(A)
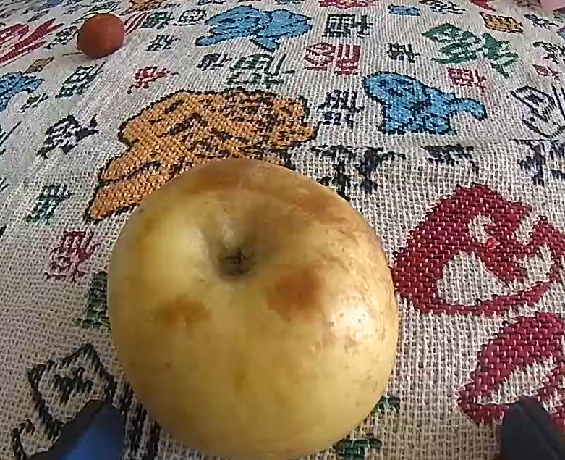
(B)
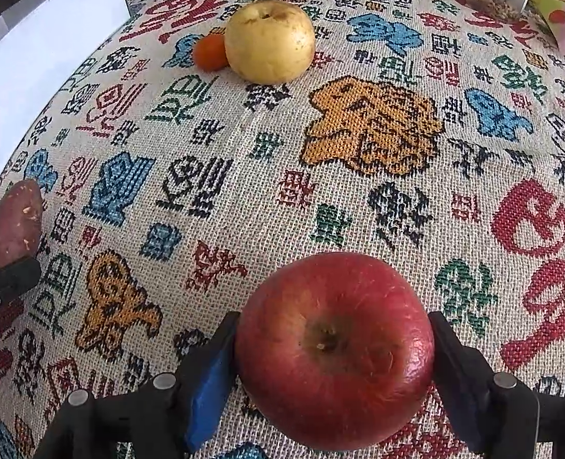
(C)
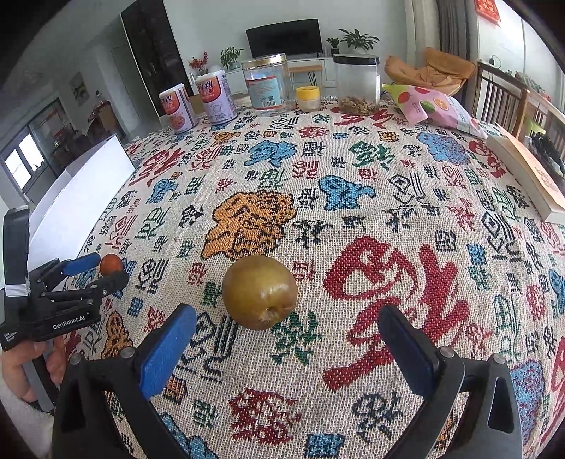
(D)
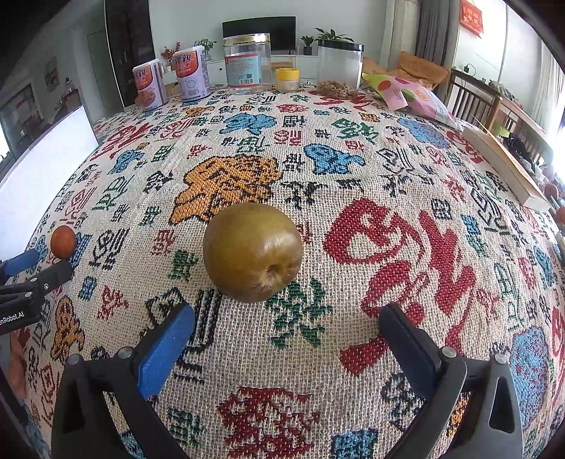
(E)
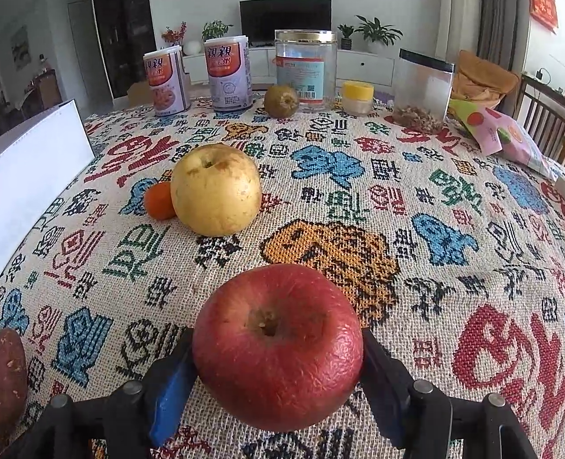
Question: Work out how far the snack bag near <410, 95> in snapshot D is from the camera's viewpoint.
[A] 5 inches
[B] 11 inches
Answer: B

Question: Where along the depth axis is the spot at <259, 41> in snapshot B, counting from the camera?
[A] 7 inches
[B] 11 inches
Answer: A

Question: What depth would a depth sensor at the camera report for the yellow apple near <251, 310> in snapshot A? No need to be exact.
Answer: 3 inches

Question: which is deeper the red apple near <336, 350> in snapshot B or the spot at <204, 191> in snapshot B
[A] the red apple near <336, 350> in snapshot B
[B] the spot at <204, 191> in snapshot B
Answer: B

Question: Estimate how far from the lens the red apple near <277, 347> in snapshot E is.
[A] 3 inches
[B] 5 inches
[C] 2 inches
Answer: A

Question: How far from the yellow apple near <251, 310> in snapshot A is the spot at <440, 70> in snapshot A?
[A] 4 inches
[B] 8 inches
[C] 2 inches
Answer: B

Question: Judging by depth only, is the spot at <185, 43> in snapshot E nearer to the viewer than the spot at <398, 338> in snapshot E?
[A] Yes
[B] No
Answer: B

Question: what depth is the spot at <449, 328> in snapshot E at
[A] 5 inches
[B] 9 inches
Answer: A

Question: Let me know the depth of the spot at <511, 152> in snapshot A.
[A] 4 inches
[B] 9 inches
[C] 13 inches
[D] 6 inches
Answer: D

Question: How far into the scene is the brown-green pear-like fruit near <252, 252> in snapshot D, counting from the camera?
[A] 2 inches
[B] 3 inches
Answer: B

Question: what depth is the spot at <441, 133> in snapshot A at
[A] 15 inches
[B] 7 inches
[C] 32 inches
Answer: B

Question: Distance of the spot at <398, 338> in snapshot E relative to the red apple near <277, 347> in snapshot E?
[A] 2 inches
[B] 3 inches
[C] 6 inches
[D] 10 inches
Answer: B

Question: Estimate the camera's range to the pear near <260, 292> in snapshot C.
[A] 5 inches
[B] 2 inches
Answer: A

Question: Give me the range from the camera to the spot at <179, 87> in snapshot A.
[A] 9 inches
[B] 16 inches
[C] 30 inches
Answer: A

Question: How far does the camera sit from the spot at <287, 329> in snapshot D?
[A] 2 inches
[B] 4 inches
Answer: B

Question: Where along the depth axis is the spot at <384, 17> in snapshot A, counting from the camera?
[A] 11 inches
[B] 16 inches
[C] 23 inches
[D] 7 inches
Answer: A

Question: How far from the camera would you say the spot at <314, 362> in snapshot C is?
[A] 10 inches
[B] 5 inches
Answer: B

